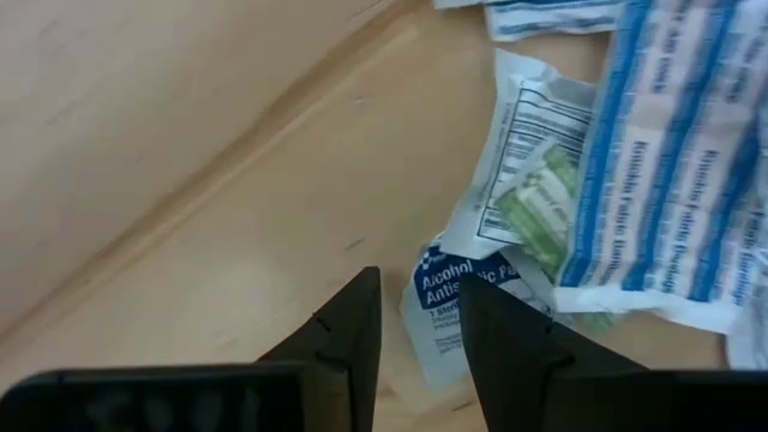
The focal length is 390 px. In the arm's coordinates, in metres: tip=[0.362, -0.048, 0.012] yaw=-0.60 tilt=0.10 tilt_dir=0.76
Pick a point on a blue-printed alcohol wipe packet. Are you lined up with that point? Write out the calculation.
Blue-printed alcohol wipe packet: pixel (430, 294)
Spot straight below the gripper: (421, 282)
Error right in the picture: about 0.003 m
Error up in the picture: about -0.004 m
Picture right, in the arm's axes = (cos(yaw), sin(yaw)) = (cos(-0.60), sin(-0.60)) = (0.825, -0.565)
Picture up, in the arm's axes = (-sin(yaw), cos(yaw)) = (0.565, 0.825)
Move = error right * picture right + error up * picture up = 0.003 * (0.825, -0.565) + (-0.004) * (0.565, 0.825) = (0.000, -0.005) m
New position = tip + move = (0.362, -0.048) + (0.000, -0.005) = (0.362, -0.053) m
Distance to move = sqrt(0.000^2 + (-0.005)^2) = 0.005 m
Lined up (within 0.02 m)? 0.005 < 0.02, so yes
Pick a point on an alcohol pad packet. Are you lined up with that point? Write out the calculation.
Alcohol pad packet: pixel (545, 101)
Spot straight below the gripper: (421, 282)
Error right in the picture: about 0.029 m
Error up in the picture: about 0.050 m
Picture right, in the arm's axes = (cos(yaw), sin(yaw)) = (cos(-0.60), sin(-0.60)) = (0.825, -0.565)
Picture up, in the arm's axes = (-sin(yaw), cos(yaw)) = (0.565, 0.825)
Move = error right * picture right + error up * picture up = 0.029 * (0.825, -0.565) + 0.050 * (0.565, 0.825) = (0.052, 0.025) m
New position = tip + move = (0.362, -0.048) + (0.052, 0.025) = (0.414, -0.023) m
Distance to move = sqrt(0.052^2 + 0.025^2) = 0.058 m
Lined up (within 0.02 m)? 0.058 >= 0.02, so no
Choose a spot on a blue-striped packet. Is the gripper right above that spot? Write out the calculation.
Blue-striped packet: pixel (663, 241)
Spot straight below the gripper: (421, 282)
Error right in the picture: about 0.062 m
Error up in the picture: about 0.014 m
Picture right, in the arm's axes = (cos(yaw), sin(yaw)) = (cos(-0.60), sin(-0.60)) = (0.825, -0.565)
Picture up, in the arm's axes = (-sin(yaw), cos(yaw)) = (0.565, 0.825)
Move = error right * picture right + error up * picture up = 0.062 * (0.825, -0.565) + 0.014 * (0.565, 0.825) = (0.059, -0.023) m
New position = tip + move = (0.362, -0.048) + (0.059, -0.023) = (0.421, -0.071) m
Distance to move = sqrt(0.059^2 + (-0.023)^2) = 0.063 m
Lined up (within 0.02 m)? 0.063 >= 0.02, so no
